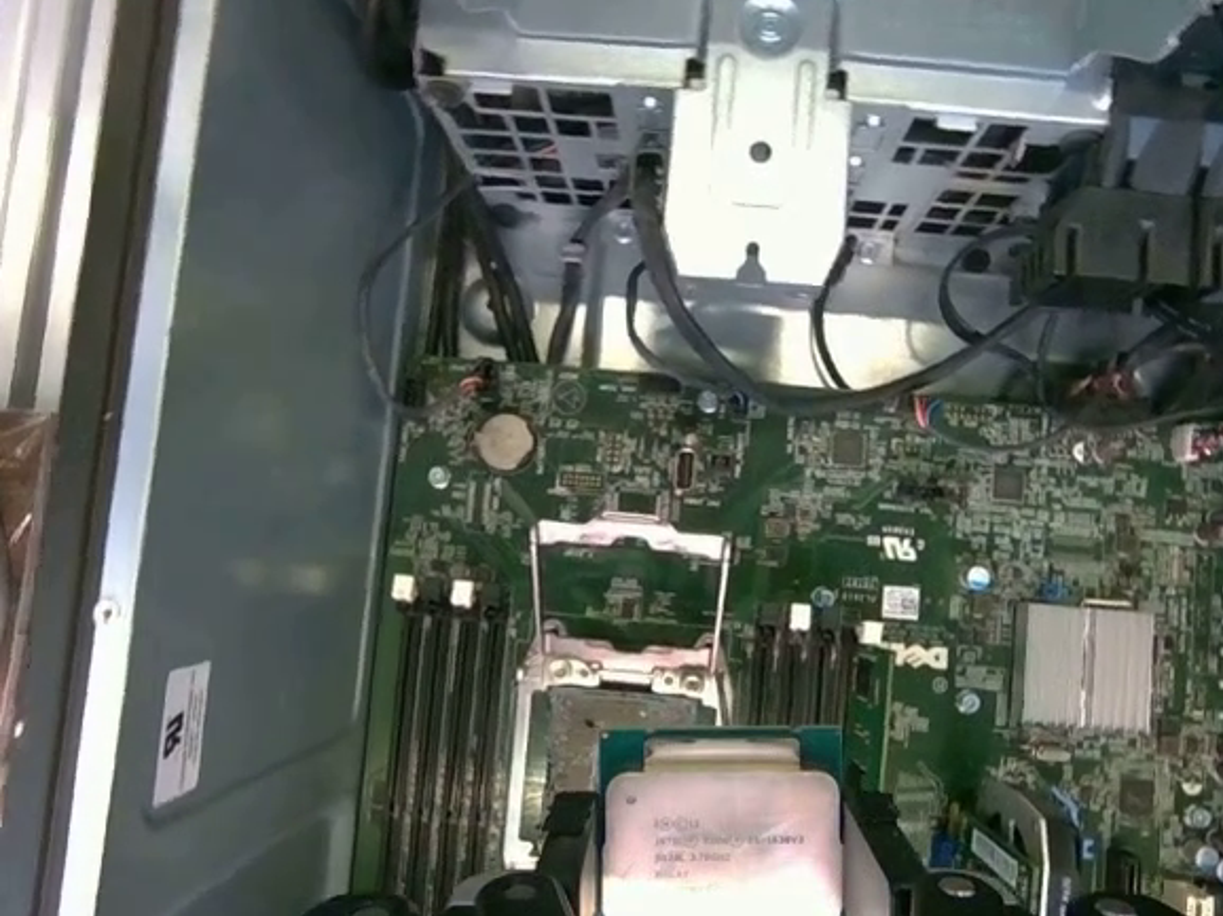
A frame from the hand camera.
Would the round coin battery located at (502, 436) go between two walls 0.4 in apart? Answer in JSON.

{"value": false}

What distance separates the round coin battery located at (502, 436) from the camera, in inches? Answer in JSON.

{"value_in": 11.8}

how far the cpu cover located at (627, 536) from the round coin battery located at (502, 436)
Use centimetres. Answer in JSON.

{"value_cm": 5.7}

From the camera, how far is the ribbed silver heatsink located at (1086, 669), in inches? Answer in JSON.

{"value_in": 11.2}

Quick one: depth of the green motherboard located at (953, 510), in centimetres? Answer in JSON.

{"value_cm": 30.0}

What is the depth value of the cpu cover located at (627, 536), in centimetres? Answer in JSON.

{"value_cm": 30.0}

